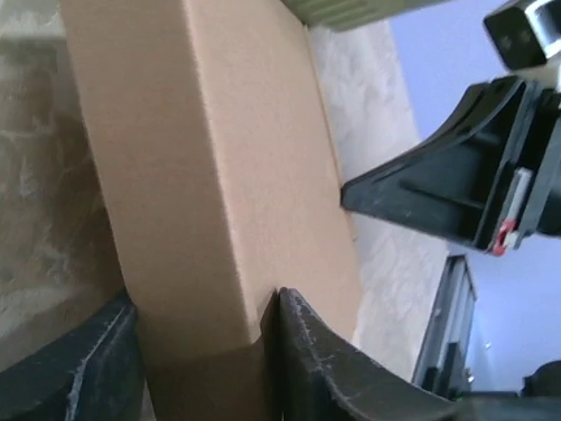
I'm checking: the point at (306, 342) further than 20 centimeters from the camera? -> No
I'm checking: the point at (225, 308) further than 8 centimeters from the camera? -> Yes
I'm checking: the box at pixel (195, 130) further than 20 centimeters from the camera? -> No
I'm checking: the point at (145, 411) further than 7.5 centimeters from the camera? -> Yes
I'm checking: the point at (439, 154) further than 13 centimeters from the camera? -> Yes
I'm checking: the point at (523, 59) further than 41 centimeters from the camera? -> No
